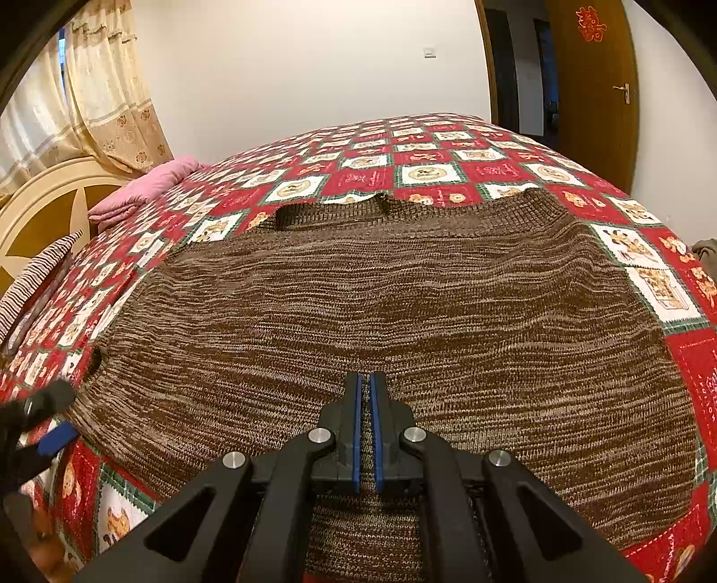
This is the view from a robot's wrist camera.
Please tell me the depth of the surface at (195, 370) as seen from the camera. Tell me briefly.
Relative to the camera, the surface at (195, 370) sits at a depth of 5.4 inches.
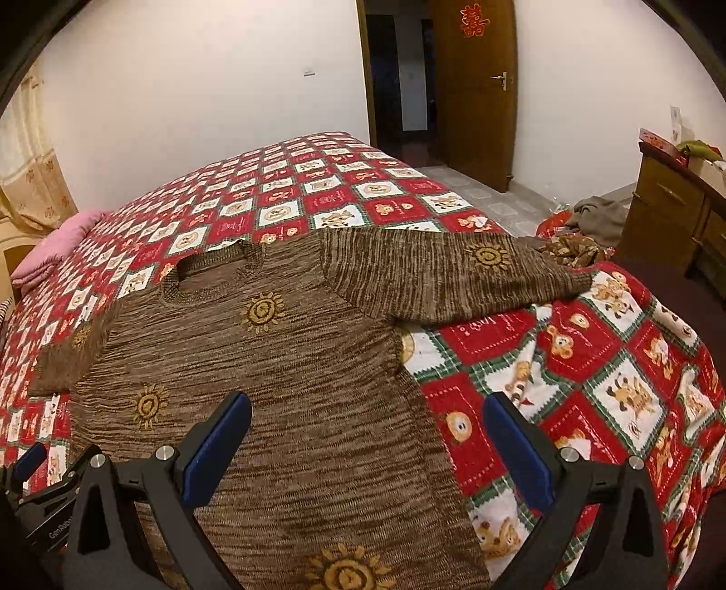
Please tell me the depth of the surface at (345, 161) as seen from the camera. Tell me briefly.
Relative to the camera, the surface at (345, 161) sits at a depth of 26.0 inches.
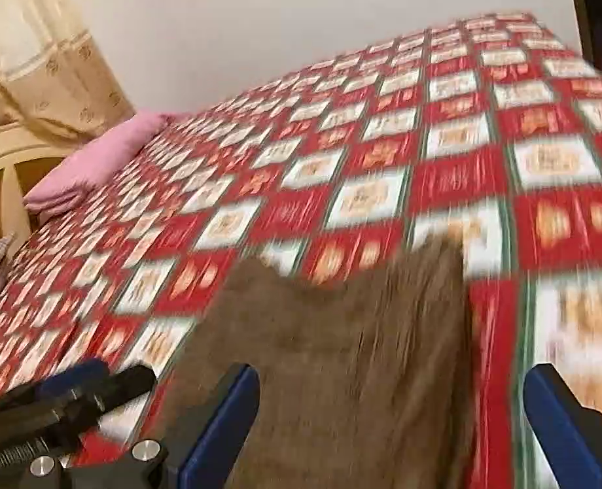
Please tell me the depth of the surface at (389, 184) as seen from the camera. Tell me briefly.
Relative to the camera, the surface at (389, 184) sits at a depth of 16.1 inches.
